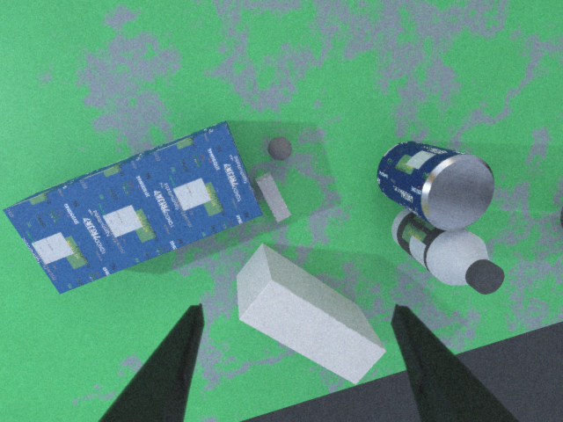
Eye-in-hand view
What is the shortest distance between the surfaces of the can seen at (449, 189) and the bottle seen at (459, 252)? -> 1.0 cm
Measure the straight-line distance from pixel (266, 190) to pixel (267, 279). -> 9.9 cm
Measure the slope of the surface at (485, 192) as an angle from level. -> 0 degrees
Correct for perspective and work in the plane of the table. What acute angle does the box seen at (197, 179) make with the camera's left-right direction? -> 20 degrees
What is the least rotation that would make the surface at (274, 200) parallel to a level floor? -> 0 degrees
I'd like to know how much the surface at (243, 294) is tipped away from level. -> 90 degrees
